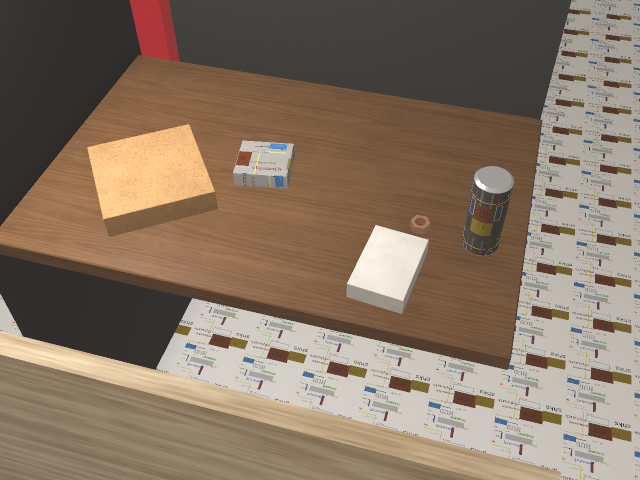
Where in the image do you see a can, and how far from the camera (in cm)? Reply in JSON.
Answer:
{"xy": [487, 210], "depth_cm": 99.1}

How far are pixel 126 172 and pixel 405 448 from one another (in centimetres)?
76.2

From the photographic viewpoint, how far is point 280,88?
134.9 centimetres

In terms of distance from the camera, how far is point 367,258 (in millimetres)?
1023

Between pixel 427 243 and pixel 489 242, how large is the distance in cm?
8.7

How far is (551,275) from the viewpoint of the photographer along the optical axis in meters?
2.025

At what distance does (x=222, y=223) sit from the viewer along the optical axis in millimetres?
1115

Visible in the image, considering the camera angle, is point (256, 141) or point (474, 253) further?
point (256, 141)

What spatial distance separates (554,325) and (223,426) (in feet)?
4.990

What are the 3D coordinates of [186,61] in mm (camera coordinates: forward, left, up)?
(1658, 303, 405)

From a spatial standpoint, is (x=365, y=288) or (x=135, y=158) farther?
(x=135, y=158)

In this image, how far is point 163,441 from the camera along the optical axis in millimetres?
607

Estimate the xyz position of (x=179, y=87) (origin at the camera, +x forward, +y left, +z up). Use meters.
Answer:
(1.355, 0.260, 0.283)

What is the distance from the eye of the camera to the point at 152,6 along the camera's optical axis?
2.204 m

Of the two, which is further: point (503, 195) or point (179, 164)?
point (179, 164)

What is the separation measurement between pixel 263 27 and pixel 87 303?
670 mm

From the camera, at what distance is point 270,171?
3.783 feet

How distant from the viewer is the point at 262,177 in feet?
3.781
